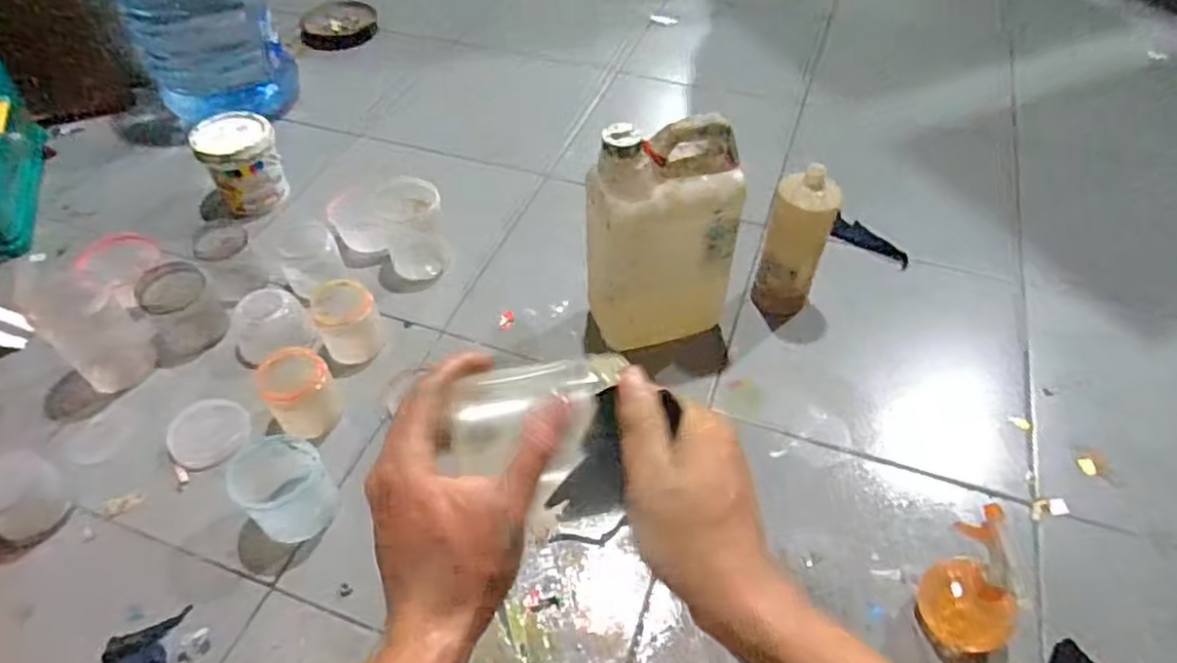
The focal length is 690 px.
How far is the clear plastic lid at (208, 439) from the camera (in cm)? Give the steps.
Endpoints: (166, 434), (250, 434)
Physical size ≈ 11.1 cm
Size in pixels = 250 − 166 = 84 px
Distance from the camera = focal length × physical size / size in pixels = 690 × 11.1 / 84 = 91.2 cm
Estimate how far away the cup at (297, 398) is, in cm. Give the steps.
Endpoints: (278, 350), (321, 437)
Physical size ≈ 12.5 cm
Size in pixels = √((321 − 278)² + (437 − 350)²) = 97 px
Distance from the camera = focal length × physical size / size in pixels = 690 × 12.5 / 97 = 88.9 cm
